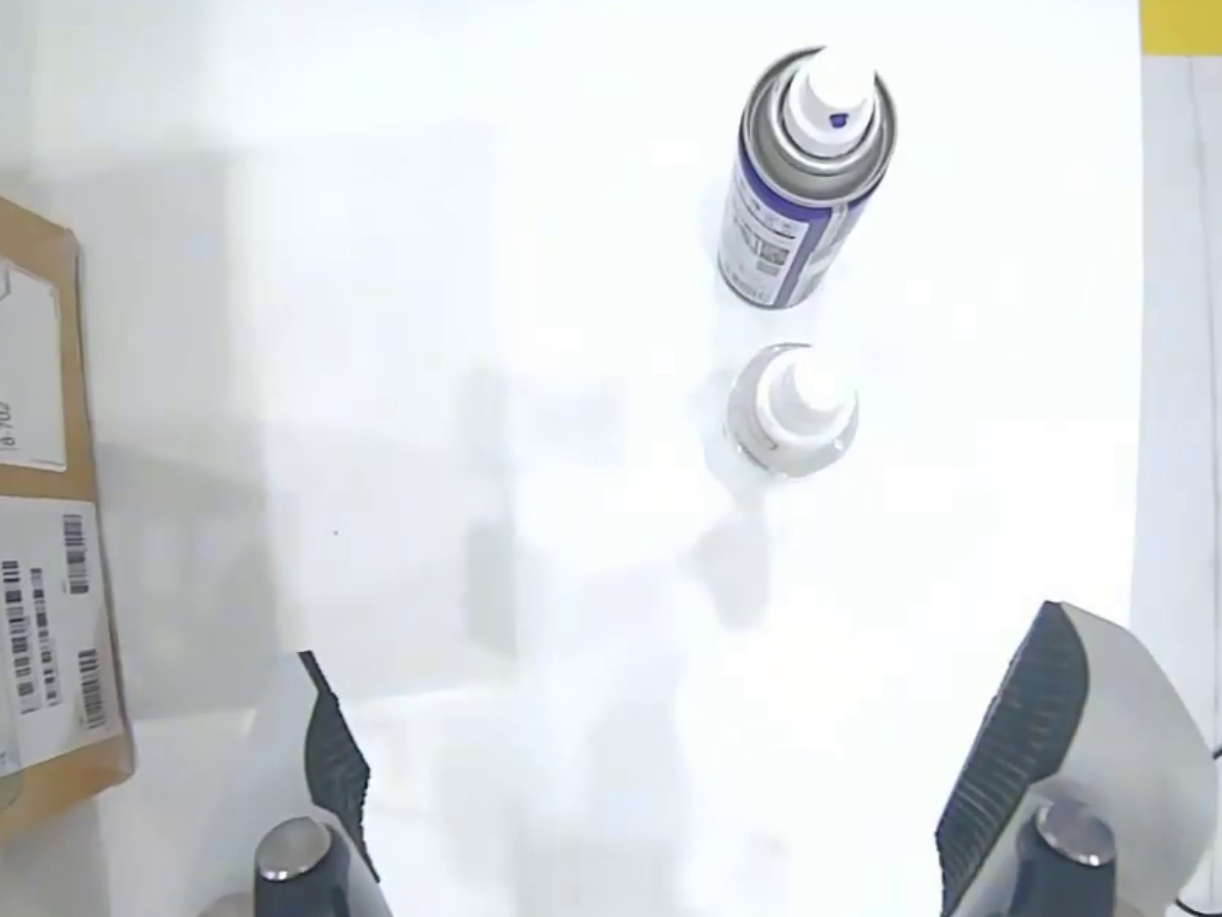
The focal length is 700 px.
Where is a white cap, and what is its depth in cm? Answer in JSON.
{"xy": [833, 90], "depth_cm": 17.1}
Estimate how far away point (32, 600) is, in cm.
25.1
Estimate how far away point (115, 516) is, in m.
0.29
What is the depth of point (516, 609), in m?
0.29
